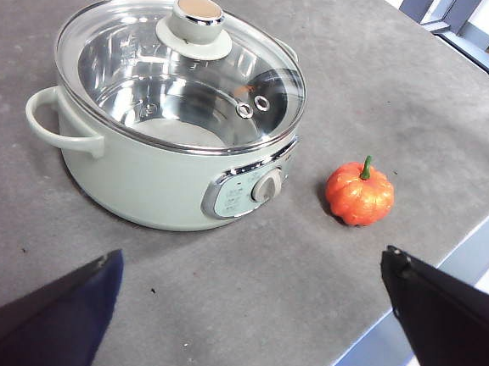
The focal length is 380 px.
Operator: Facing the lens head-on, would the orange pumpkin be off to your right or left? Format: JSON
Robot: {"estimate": "left"}
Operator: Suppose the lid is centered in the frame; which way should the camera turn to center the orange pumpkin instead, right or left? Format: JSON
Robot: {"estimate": "right"}
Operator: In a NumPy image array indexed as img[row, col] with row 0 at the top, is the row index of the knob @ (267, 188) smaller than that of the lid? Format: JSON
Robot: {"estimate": "no"}
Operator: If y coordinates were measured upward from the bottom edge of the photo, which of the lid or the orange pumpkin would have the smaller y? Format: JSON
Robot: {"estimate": "the orange pumpkin"}
